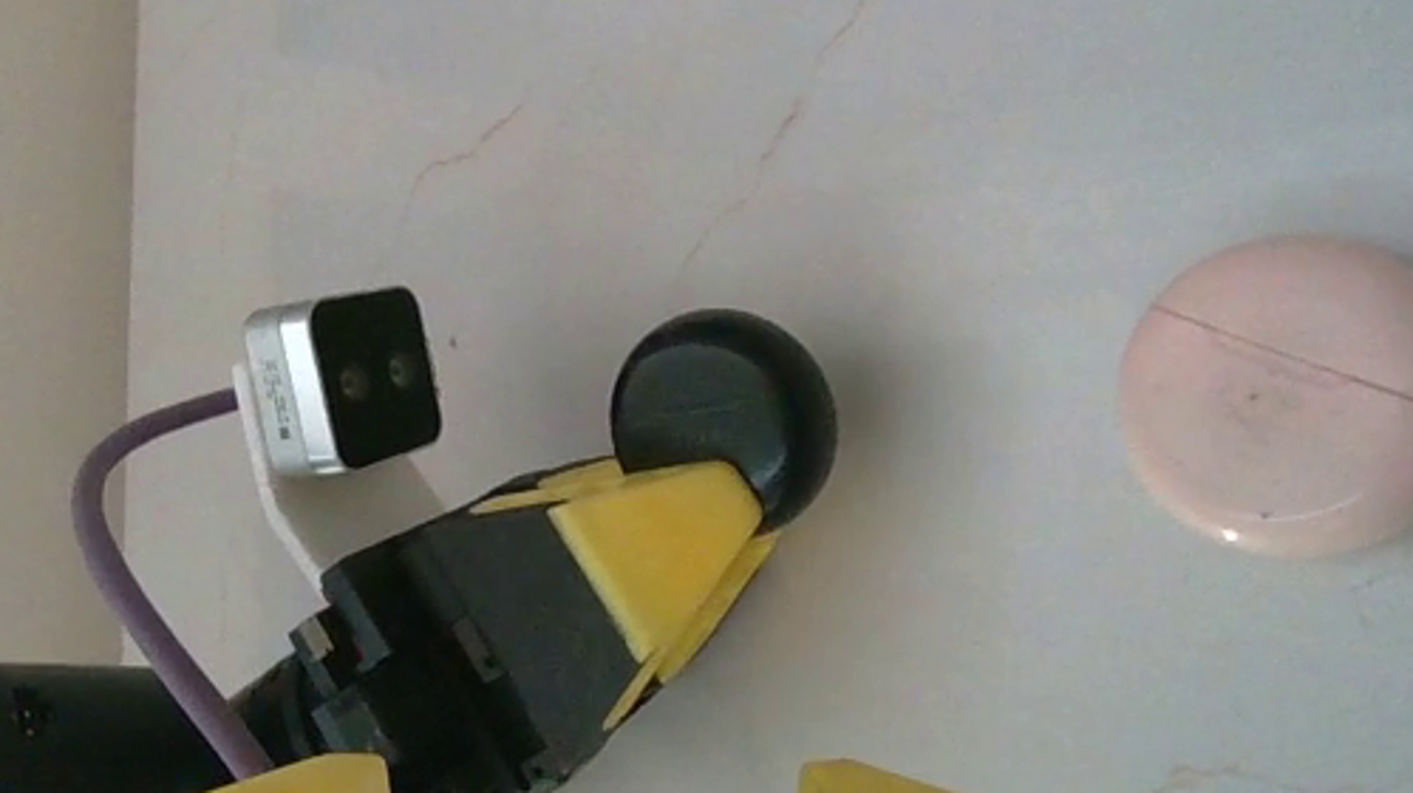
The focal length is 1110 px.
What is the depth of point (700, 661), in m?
0.294
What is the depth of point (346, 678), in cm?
23.7
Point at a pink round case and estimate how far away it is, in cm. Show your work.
Location: (1298, 397)
Edges: (1302, 236), (1302, 556)
Apparent size = 556 - 236 = 320 px
Real size ≈ 4.9 cm
Distance from the camera = focal length · real size / apparent size = 1110 · 4.9 / 320 = 17.0 cm
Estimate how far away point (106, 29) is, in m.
0.808
